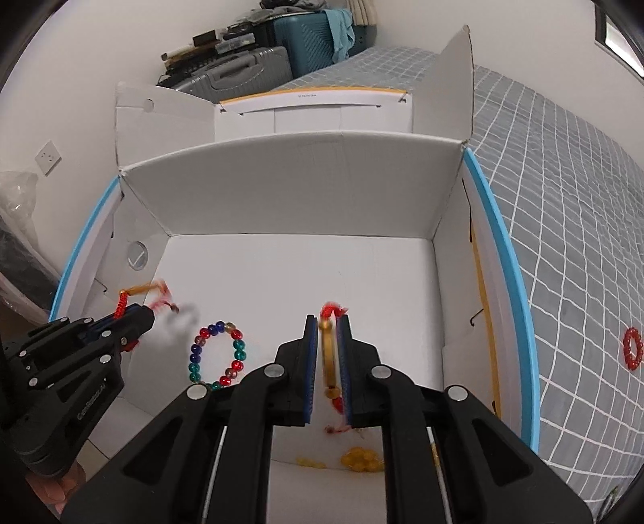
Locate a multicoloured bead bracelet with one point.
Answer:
(217, 355)

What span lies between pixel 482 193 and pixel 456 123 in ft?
0.27

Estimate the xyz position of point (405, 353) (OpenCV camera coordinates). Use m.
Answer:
(0.063, 0.075, 0.189)

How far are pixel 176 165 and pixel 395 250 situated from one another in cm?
22.6

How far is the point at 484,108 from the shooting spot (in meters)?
0.49

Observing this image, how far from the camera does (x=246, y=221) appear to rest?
0.25 metres

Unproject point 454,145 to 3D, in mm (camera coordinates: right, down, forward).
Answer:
(90, -84, 147)

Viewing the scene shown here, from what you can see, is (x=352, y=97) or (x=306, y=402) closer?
(x=306, y=402)

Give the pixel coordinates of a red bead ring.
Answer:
(632, 349)

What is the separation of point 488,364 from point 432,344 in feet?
0.27

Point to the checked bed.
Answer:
[564, 242]

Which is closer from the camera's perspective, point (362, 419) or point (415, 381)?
point (362, 419)

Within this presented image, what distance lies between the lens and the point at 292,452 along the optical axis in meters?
0.15

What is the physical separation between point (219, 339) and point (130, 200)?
0.597 ft

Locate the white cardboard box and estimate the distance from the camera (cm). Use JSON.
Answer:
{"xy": [298, 190], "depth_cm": 20.5}

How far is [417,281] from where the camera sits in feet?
0.72

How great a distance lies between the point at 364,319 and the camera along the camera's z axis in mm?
208

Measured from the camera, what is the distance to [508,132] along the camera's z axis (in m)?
0.42

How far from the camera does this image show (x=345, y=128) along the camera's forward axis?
1.137 feet

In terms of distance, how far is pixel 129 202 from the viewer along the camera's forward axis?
0.656 ft

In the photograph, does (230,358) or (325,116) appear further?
(325,116)
